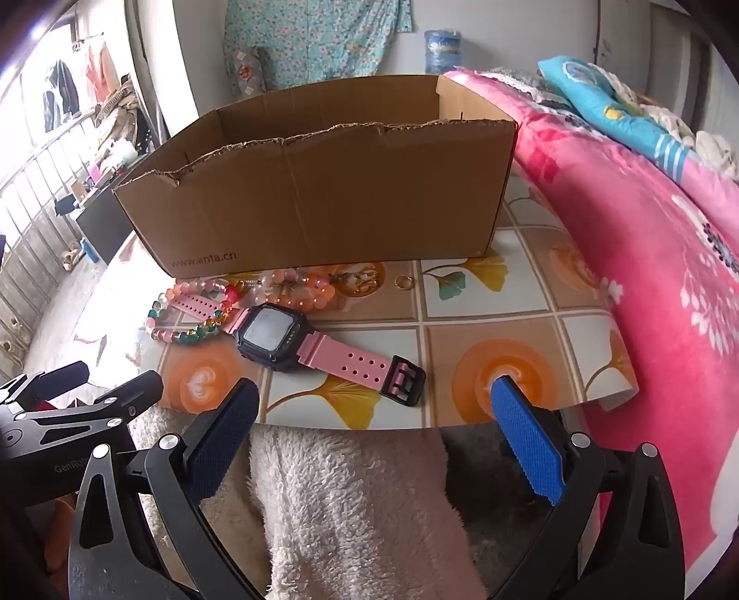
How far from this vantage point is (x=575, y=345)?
0.512ft

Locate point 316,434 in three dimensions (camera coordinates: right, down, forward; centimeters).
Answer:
(-3.4, 7.1, 14.1)

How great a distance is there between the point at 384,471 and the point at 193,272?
23.1 centimetres

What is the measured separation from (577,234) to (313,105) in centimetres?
35.4

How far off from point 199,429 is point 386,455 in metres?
0.107

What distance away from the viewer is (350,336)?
0.578 ft

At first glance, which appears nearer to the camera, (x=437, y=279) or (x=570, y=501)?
(x=570, y=501)

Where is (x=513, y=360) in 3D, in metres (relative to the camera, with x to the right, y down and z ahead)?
(0.083, 0.034, 0.157)

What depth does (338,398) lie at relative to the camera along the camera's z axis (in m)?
0.152

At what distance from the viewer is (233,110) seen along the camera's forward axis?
27.8cm

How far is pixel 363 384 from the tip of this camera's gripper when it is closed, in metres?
0.027

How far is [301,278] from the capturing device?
20.9 cm

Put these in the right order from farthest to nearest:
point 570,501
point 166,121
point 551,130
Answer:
1. point 166,121
2. point 551,130
3. point 570,501

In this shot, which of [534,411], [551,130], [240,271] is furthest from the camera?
[551,130]

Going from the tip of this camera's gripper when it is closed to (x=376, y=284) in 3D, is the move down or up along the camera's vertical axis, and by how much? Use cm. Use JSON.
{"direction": "up", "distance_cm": 5.1}

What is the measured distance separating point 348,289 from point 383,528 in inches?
6.30

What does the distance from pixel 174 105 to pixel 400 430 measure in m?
2.056

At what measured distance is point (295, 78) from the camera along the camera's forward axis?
1508 millimetres

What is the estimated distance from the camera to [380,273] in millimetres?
208

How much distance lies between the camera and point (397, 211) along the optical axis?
0.186 m

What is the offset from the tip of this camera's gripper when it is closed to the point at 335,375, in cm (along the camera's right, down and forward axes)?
(-2.6, 0.5, 2.9)

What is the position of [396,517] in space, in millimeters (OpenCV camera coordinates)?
(11, 128, 134)

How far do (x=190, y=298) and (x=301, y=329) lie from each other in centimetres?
12.2

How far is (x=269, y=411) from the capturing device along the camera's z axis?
0.484 ft

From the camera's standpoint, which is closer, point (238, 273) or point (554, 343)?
point (554, 343)

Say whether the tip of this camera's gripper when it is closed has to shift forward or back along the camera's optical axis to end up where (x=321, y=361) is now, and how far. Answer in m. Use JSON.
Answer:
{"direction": "forward", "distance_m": 0.032}

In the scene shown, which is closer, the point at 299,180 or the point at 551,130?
the point at 299,180
